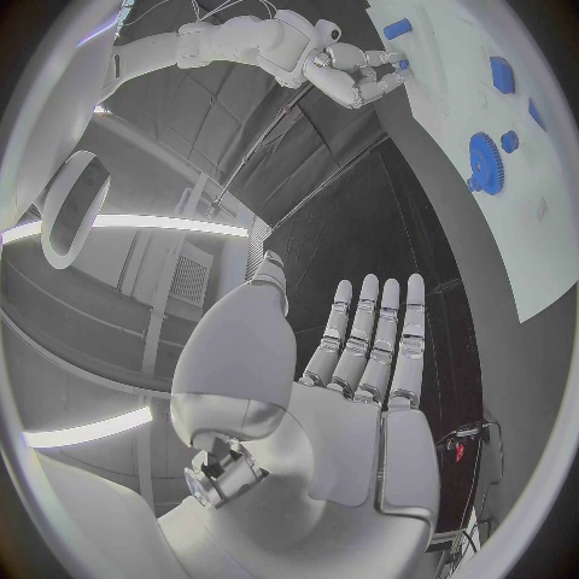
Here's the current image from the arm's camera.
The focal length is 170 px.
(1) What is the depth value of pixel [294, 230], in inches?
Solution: About 53.2 in
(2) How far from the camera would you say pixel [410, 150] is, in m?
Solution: About 0.368 m
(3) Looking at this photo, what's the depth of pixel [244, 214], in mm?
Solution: About 2231 mm
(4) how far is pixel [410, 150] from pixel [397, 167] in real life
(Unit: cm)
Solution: About 68.8 cm
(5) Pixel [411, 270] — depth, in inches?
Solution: About 28.7 in
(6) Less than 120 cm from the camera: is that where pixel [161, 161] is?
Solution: No
